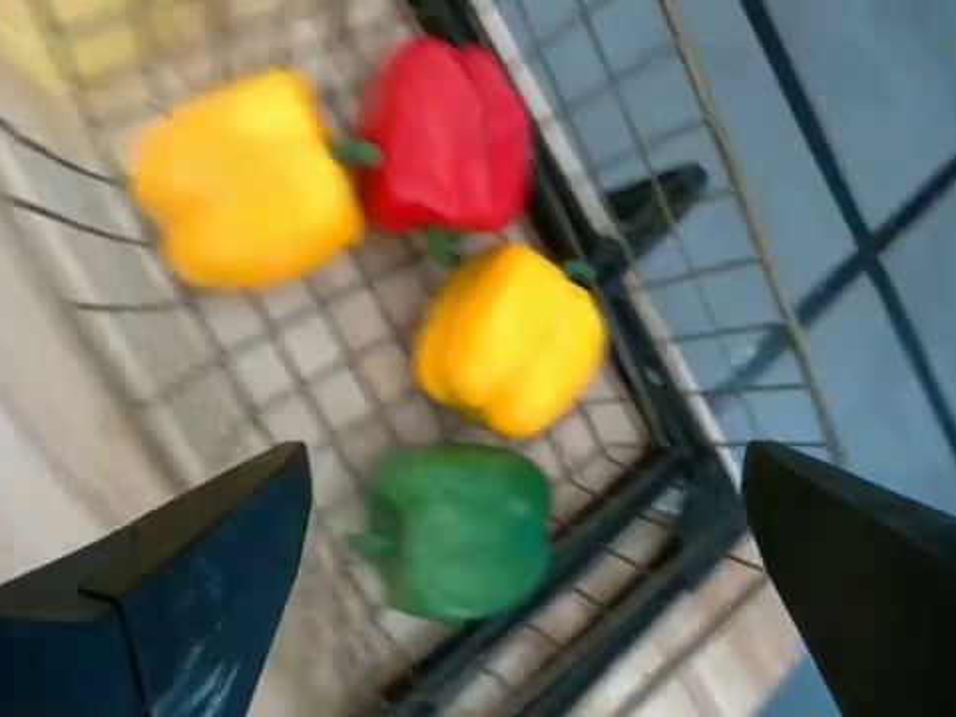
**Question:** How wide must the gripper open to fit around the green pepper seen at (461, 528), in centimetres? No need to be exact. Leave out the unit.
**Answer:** 8

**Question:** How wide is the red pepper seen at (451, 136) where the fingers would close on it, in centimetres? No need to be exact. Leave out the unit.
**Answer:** 7

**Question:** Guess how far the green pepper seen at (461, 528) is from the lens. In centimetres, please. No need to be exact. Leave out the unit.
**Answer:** 26

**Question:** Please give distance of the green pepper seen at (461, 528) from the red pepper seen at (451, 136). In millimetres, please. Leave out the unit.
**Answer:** 156

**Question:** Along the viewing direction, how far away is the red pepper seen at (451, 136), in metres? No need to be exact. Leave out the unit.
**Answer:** 0.26

